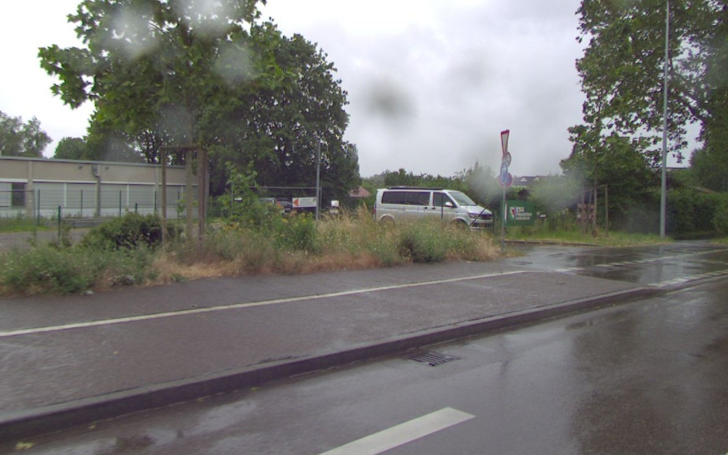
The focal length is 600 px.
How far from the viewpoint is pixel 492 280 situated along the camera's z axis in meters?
10.7

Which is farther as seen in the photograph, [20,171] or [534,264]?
[20,171]

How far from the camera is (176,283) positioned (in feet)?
27.3

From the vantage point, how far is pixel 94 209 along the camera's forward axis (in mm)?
39842

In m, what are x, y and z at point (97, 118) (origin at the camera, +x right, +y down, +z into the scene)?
(-5.19, -2.03, 10.96)

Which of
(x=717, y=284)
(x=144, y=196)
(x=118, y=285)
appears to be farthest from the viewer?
(x=144, y=196)

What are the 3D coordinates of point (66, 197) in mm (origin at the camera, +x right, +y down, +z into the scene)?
(-20211, -1943, 38154)

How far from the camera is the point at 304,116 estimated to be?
145ft

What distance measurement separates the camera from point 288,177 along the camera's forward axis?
45.5 meters

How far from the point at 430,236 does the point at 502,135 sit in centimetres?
505

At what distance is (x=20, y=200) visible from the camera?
3580 cm

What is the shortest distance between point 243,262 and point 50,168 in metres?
33.3

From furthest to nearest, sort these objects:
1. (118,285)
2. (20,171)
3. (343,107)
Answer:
(343,107) > (20,171) > (118,285)

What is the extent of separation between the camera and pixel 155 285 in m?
8.11

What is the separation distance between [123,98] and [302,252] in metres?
4.14

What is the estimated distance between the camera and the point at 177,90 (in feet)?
31.0

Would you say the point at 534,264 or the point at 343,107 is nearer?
the point at 534,264

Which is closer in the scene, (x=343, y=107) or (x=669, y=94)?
(x=669, y=94)

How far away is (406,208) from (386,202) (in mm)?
3126

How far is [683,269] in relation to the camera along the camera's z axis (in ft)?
49.5

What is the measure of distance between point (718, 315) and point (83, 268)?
8.79 meters

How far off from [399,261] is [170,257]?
476 cm

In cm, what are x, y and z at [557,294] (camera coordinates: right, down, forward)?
(296, 99, 981)
